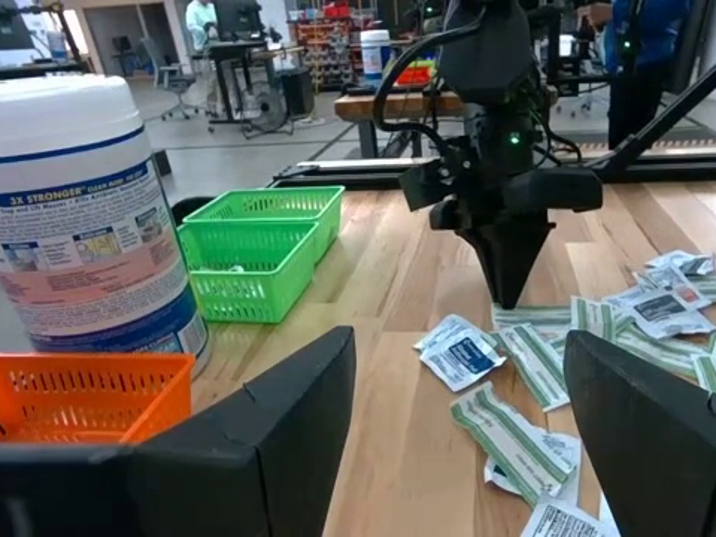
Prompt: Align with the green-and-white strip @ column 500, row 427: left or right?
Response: Right.

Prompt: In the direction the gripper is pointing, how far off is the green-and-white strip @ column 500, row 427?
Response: 15.6 cm.

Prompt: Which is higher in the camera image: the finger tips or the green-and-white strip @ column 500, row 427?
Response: The finger tips.

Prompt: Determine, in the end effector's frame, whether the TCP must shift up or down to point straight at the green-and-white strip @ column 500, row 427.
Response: Down.

